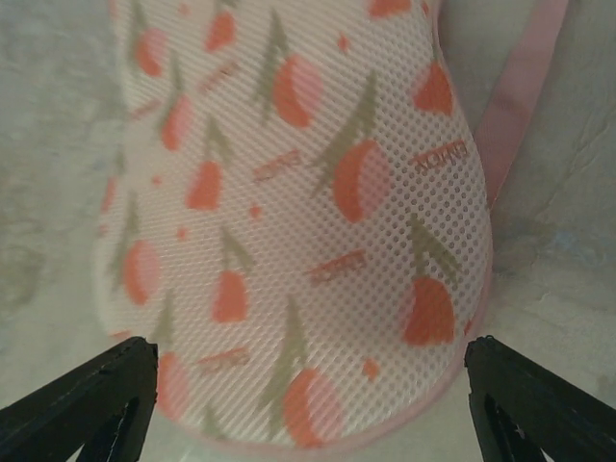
Prompt: is the camera less than 0.3 m away from the surface at (434, 244)
Response: yes

Prompt: I'm checking: the surface at (20, 92) further than 0.2 m from the camera?
Response: yes

Prompt: If I'm looking through this camera, how far away is the surface at (517, 112)? In m, please. Digits only.
Response: 0.166

